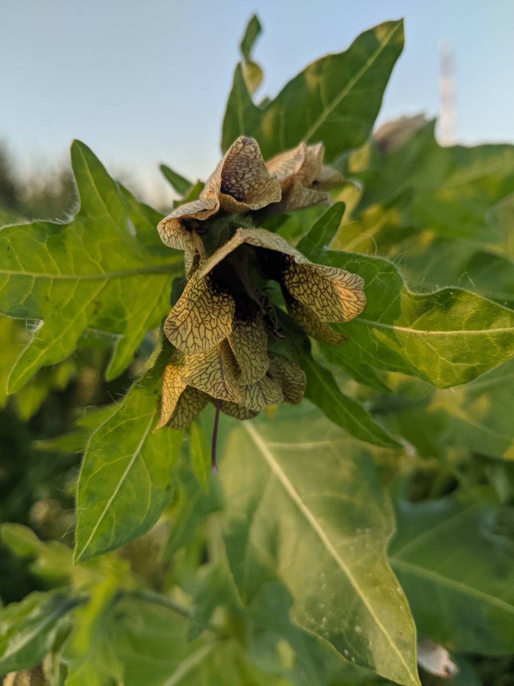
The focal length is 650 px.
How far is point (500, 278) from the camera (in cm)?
19.5
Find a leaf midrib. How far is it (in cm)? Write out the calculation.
Pixel: (117, 487)
Edge pixels: (77, 561), (155, 409)
Size in pixels = √((155 − 77)² + (561 − 409)²) = 171 px
Actual size ≈ 3.4 cm
Depth = focal length × actual size ÷ size in pixels = 650 × 3.4 ÷ 171 = 12.9 cm
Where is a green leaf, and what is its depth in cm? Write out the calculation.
Pixel: (126, 471)
Edge pixels: (93, 555), (165, 356)
Size in pixels = √((165 − 93)² + (555 − 356)²) = 212 px
Actual size ≈ 4.1 cm
Depth = focal length × actual size ÷ size in pixels = 650 × 4.1 ÷ 212 = 12.6 cm
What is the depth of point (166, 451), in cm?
13.6
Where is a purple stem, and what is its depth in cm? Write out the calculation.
Pixel: (215, 437)
Edge pixels: (212, 471), (218, 399)
Size in pixels = √((218 − 212)² + (471 − 399)²) = 72 px
Actual size ≈ 1.6 cm
Depth = focal length × actual size ÷ size in pixels = 650 × 1.6 ÷ 72 = 14.4 cm
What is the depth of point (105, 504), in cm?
12.3
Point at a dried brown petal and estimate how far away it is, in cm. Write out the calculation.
Pixel: (325, 290)
Edge pixels: (284, 272), (363, 307)
Size in pixels = √((363 − 284)² + (307 − 272)²) = 86 px
Actual size ≈ 1.6 cm
Depth = focal length × actual size ÷ size in pixels = 650 × 1.6 ÷ 86 = 12.1 cm
